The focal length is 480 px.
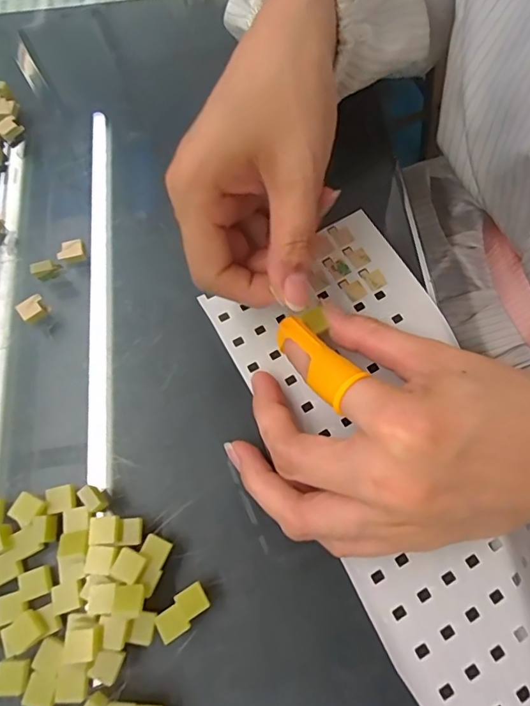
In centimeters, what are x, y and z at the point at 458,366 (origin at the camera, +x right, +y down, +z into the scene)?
(7.4, 0.5, 18.2)

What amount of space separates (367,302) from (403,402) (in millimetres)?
80

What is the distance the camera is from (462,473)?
0.16 meters

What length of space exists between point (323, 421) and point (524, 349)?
0.600 feet

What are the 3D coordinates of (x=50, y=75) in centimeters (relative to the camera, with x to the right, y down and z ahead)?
(-49.9, -64.9, 110.0)

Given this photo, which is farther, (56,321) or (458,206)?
(56,321)

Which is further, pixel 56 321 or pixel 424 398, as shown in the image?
pixel 56 321

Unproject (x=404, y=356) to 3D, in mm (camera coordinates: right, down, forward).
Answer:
(57, 1, 194)

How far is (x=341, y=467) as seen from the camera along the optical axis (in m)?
0.17

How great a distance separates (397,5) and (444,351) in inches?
7.01

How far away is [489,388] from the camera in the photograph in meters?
0.17

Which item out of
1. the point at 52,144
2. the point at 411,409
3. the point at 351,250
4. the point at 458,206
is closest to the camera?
the point at 411,409

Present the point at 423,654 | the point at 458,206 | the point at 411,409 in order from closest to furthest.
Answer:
the point at 411,409
the point at 423,654
the point at 458,206

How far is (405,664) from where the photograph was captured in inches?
7.18

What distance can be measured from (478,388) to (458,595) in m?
0.09

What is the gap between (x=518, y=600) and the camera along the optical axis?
7.41 inches

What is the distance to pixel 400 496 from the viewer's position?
0.538 ft

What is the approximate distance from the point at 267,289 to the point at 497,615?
0.16 m

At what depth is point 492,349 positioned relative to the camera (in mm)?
322

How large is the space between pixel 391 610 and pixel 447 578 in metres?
0.03

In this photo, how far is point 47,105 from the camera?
3.779 feet

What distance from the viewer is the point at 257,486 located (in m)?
0.19
